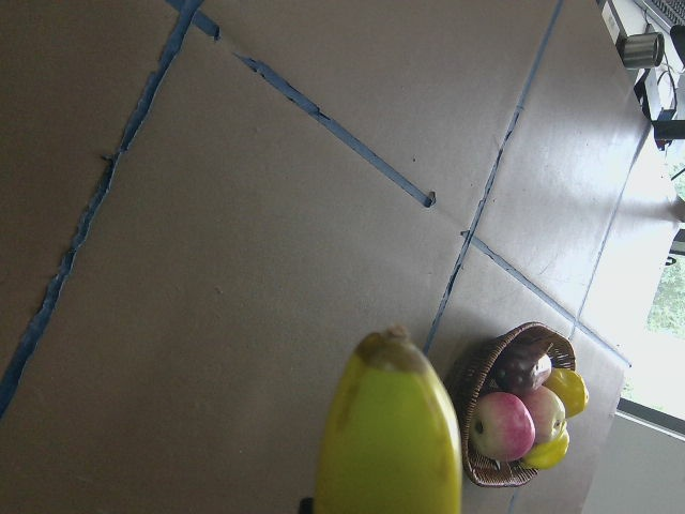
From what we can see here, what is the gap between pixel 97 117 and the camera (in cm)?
30.1

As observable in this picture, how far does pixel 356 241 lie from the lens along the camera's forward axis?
18.47 inches

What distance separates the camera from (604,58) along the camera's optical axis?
749mm

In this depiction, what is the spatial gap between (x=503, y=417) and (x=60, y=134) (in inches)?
21.10

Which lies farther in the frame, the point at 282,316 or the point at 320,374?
the point at 320,374

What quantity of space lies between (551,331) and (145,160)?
579 millimetres

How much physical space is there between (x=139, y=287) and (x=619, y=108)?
813 mm

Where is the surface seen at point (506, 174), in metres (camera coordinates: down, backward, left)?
(-0.108, -0.624, -0.205)

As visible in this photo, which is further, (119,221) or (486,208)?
(486,208)

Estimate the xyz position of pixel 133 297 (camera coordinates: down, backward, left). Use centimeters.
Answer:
(2.5, -33.6, 14.1)

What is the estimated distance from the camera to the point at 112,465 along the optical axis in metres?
0.348

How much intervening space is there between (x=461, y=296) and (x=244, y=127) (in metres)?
0.352

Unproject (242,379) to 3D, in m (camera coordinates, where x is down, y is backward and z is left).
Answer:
(0.098, -0.410, 0.083)

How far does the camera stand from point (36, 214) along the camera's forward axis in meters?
0.288

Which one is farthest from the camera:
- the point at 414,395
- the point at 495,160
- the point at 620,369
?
the point at 620,369

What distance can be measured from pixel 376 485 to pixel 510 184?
22.00 inches

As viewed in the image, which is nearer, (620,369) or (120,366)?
(120,366)

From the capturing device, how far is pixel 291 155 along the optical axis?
40.1 centimetres

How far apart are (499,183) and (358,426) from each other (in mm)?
533

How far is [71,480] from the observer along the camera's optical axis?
1.082 ft

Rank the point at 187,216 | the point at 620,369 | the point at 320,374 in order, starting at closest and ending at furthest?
the point at 187,216, the point at 320,374, the point at 620,369

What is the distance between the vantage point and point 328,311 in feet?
1.509

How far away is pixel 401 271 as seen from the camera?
0.521m
